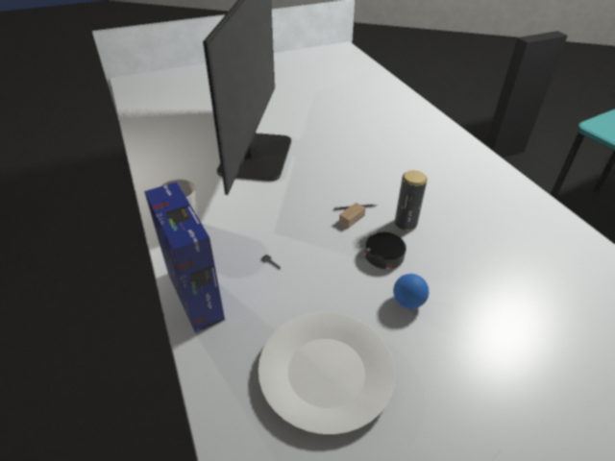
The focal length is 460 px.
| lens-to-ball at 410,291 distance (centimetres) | 83.8 |
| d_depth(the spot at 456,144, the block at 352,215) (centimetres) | 27.4 |
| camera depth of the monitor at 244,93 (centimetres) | 106.9 |
